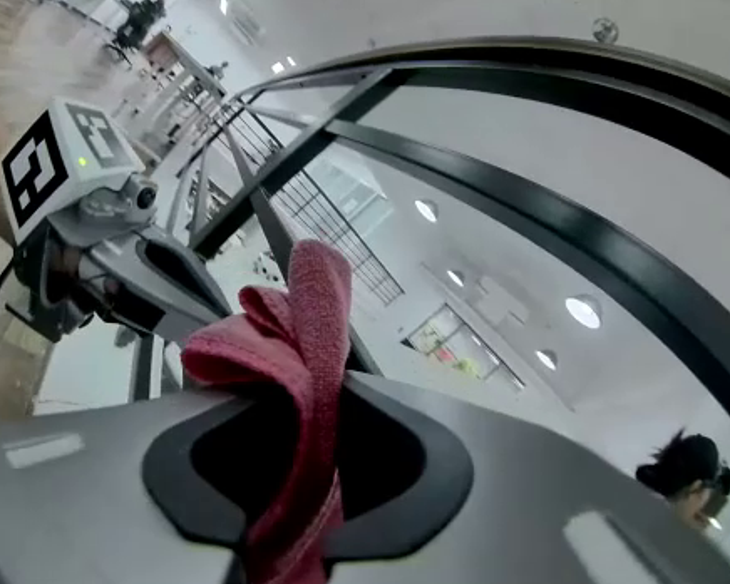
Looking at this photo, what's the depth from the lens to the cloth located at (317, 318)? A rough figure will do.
Estimated at 9 cm.

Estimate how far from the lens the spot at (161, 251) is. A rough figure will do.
Roughly 16 cm from the viewpoint.

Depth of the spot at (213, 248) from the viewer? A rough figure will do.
It's about 45 cm away.

